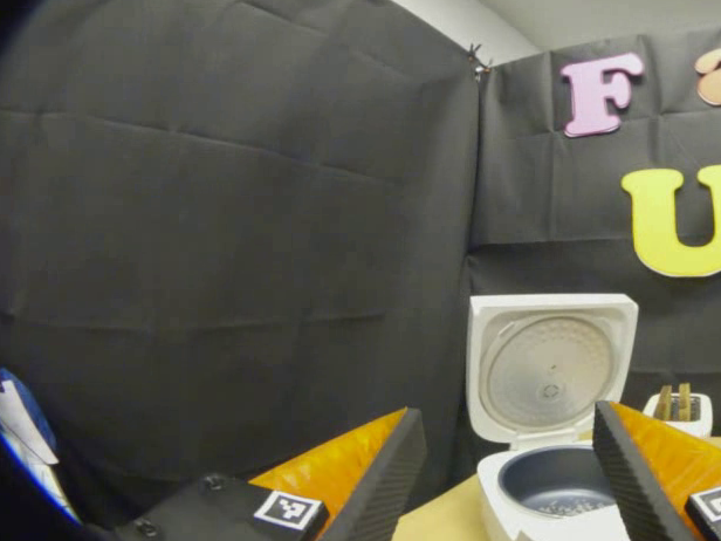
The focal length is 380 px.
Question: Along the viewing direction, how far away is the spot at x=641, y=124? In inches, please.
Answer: 30.8 in

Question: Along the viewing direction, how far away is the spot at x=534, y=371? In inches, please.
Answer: 18.9 in

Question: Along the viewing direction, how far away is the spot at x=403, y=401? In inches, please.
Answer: 41.4 in

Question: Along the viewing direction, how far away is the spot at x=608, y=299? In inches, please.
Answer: 17.3 in

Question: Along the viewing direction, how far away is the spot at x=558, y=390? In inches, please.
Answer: 18.9 in

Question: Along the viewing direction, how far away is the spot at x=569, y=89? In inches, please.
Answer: 40.0 in

